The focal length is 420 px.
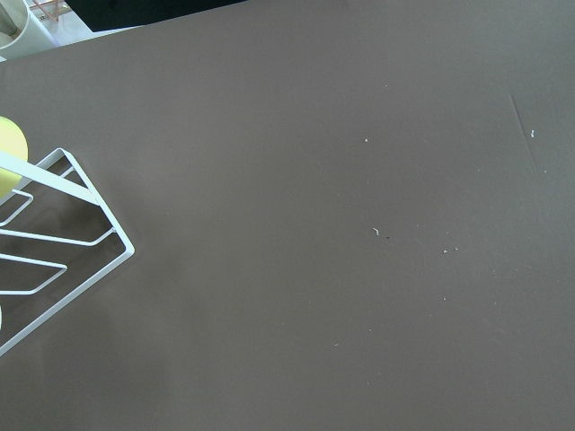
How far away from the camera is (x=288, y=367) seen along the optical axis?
1.187 ft

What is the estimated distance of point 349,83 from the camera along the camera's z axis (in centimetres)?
40.7

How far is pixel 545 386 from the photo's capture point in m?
0.336

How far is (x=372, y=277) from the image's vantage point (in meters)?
0.369

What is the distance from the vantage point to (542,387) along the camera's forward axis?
1.103 feet

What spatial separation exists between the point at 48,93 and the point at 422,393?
0.470 meters

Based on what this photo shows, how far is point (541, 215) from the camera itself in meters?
0.362

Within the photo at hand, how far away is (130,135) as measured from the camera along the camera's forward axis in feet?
1.388

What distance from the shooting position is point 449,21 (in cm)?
40.7

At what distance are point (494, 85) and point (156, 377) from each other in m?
0.409

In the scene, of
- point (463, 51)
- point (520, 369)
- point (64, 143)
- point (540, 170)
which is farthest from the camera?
point (64, 143)

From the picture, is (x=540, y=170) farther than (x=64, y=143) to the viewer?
No

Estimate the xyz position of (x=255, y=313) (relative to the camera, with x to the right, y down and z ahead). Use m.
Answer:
(-0.029, 0.086, 0.374)

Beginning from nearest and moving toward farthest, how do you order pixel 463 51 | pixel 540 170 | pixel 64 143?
pixel 540 170, pixel 463 51, pixel 64 143

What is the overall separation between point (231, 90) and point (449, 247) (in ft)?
0.843

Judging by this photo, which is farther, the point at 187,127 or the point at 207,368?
the point at 187,127

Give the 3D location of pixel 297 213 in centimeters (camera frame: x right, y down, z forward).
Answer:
(0.9, -0.4, 38.8)

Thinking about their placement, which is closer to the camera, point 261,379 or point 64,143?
point 261,379

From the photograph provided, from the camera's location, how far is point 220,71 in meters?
0.425

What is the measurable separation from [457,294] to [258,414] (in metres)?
0.199

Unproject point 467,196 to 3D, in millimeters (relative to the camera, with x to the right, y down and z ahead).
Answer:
(160, -19, 373)

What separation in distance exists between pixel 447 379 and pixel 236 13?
0.404 m

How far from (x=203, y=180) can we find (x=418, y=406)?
10.85 inches
